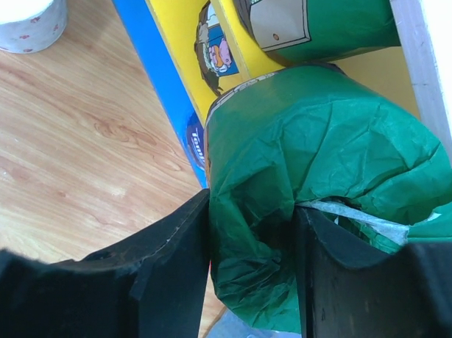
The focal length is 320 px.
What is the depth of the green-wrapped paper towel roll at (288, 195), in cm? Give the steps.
Real span ≈ 8.9 cm
Endpoints: (212, 241), (417, 120)
Span in pixels = sqrt((417 - 212)^2 + (241 - 120)^2) = 238 px
Depth = focal length * real span / span in pixels = 320 * 8.9 / 238 = 12.0 cm
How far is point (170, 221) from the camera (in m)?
0.103
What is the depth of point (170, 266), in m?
0.081
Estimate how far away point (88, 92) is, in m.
0.409
